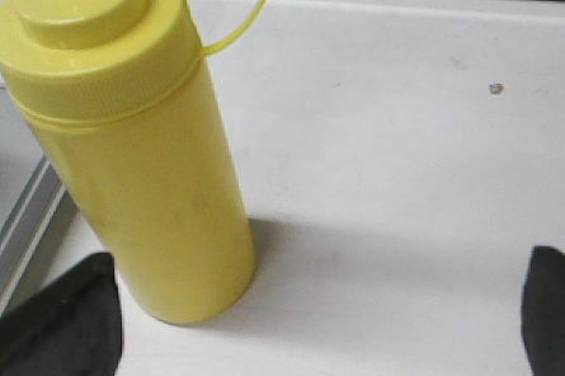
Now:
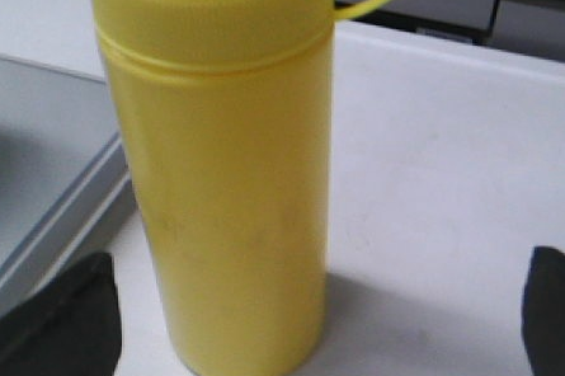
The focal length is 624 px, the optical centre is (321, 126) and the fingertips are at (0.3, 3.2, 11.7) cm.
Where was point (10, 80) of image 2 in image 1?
out of view
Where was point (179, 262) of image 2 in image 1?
[120, 246]
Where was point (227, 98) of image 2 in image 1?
[129, 133]
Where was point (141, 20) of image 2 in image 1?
[48, 98]
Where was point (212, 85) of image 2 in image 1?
[115, 129]
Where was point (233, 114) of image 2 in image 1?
[136, 145]
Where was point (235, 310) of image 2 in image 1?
[173, 272]
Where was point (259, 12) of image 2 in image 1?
[136, 74]
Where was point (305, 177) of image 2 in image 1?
[205, 171]
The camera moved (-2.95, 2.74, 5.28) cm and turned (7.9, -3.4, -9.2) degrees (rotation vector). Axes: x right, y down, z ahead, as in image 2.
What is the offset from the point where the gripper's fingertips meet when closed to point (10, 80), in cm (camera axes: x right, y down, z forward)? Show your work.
In image 1: out of view, so can't triangulate
Depth by eye ≈ 32.2 cm
Right of the camera ≈ -15.9 cm
Down from the camera ≈ -2.3 cm
From the fingertips = (right, down, depth) − fingertips = (-15.9, -2.3, 32.2) − (0.3, 3.2, 11.7) = (-16.2, -5.5, 20.5) cm
If I closed now, would that point be between the fingertips? no
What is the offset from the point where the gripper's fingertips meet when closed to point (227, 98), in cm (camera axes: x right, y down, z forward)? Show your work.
In image 1: (129, 133)
Lens distortion: small
Corrected for the turn = (129, 133) rotated by (-7.9, 3.4, 9.2) degrees = (162, 191)
Disparity in y = 191 − 98 = 93 px
Pixels from centre = 191 − 126 = 65 px
Depth = (focal length × move down − pixels from centre × move ahead) / disparity = (624 × 2.74 − 65 × 5.28) / 93 = (1709.76 − 343.2) / 93 = 1366.56 / 93 = 14.7 cm
Right of the camera = (x − centre x) × depth / focal length = (227 − 321) × 14.7 / 624 = -2.2 cm
Down from the camera = (y − centre y) × depth / focal length = (98 − 126) × 14.7 / 624 = -0.7 cm
From the fingertips = (right, down, depth) − fingertips = (-2.2, -0.7, 14.7) − (0.3, 3.2, 11.7) = (-2.5, -3.9, 3.0) cm
If I closed now, would that point be between the fingertips? no
